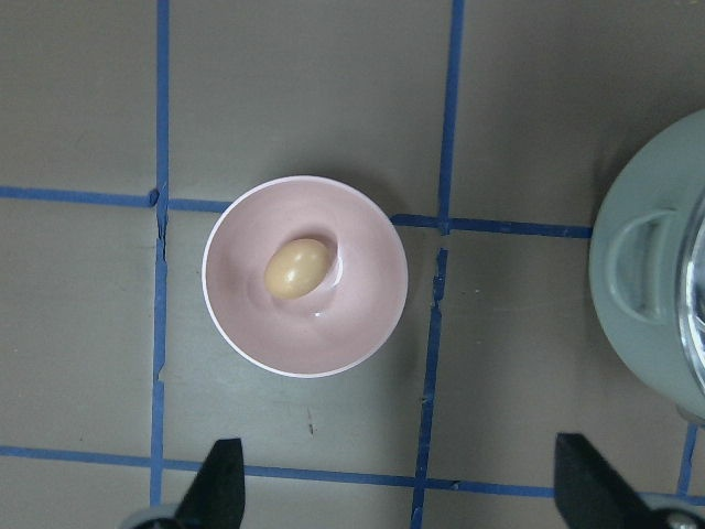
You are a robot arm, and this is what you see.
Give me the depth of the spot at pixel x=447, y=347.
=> 446 mm
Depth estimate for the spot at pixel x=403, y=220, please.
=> 431 mm
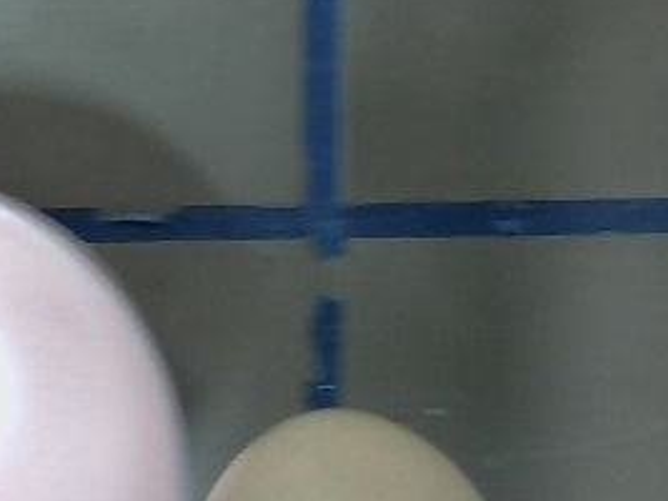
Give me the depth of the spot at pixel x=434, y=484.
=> 148 mm
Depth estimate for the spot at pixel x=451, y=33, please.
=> 315 mm
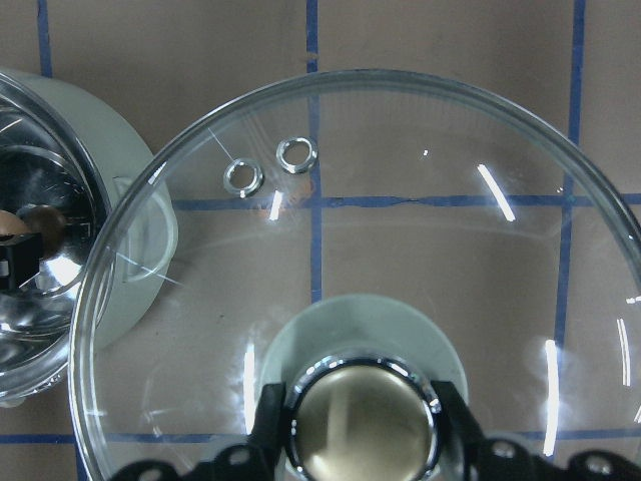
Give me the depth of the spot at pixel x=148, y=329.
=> 419 mm
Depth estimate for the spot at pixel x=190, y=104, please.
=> 424 mm
